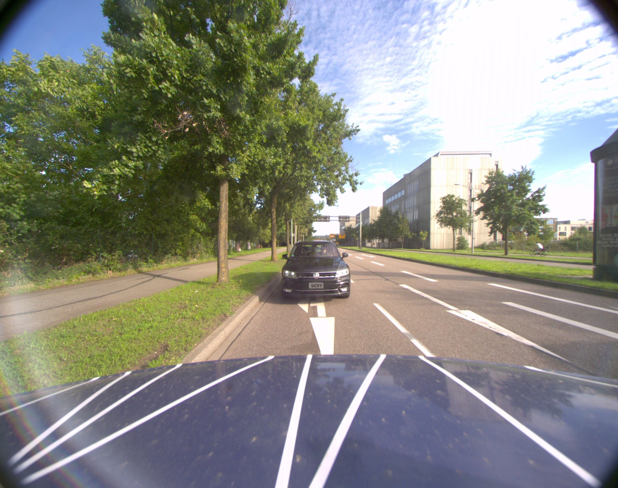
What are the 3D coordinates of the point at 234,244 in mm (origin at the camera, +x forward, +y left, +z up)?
(28664, 10024, 284)

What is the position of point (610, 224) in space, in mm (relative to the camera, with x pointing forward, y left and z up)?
(6766, -9373, 684)

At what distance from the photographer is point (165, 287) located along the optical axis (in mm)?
7647

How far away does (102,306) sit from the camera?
542 cm

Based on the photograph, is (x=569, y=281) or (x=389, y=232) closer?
(x=569, y=281)

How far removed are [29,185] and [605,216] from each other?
19.8 metres

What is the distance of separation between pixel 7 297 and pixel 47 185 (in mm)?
5053

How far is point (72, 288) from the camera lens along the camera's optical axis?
22.6 ft

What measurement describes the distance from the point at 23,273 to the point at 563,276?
17.9 m

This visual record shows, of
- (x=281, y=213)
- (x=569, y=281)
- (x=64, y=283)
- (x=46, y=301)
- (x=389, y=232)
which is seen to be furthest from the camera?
(x=389, y=232)

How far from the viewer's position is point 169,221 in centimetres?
1241

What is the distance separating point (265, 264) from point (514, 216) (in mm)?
26522

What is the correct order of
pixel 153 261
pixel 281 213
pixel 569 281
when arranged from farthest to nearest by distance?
pixel 281 213 > pixel 153 261 > pixel 569 281

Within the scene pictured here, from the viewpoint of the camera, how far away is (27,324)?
4172mm

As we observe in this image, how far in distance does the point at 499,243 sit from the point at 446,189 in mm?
17496

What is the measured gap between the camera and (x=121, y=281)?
815cm

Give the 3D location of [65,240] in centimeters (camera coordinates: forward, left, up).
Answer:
(866, 978, 25)

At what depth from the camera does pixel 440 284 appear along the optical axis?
8.20 metres

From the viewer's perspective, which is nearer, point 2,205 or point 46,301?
point 46,301

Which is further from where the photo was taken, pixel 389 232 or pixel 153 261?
pixel 389 232

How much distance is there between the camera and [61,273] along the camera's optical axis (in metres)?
6.97

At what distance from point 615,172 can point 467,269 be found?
18.6ft

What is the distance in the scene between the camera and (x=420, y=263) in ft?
50.4
